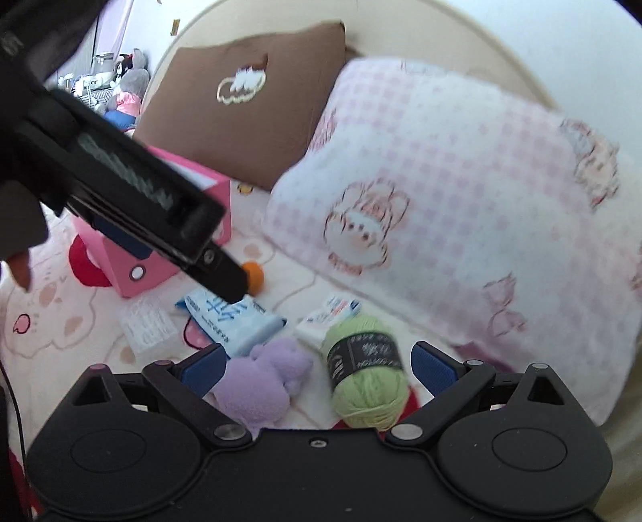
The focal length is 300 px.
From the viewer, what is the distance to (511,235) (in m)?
0.32

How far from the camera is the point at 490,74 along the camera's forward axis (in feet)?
1.14

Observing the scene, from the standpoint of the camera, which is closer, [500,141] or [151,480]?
[151,480]

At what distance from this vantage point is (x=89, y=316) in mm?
312

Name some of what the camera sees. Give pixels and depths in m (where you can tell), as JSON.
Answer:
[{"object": "green yarn ball", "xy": [365, 373], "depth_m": 0.241}, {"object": "open pink box", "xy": [160, 265]}, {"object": "blue tissue pack", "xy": [236, 321], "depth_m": 0.335}, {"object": "pink checked pillow", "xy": [461, 209], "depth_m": 0.347}, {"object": "small white box", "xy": [327, 317]}, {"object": "purple plush toy", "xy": [261, 381], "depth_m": 0.262}]

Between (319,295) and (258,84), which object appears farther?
(258,84)

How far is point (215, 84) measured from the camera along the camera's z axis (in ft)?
1.83

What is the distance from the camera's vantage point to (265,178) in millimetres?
575

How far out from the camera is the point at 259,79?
1.592 feet

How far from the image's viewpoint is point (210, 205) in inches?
3.17

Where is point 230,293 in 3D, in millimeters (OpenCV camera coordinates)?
(-43, 7, 143)

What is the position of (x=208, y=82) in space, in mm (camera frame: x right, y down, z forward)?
(-263, -474, 572)

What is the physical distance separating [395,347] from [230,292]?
7.48 inches

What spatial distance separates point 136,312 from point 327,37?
548 mm

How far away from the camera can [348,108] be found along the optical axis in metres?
0.42

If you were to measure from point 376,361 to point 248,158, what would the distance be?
0.49 metres

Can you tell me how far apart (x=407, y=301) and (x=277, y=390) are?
209mm

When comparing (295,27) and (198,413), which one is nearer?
(198,413)
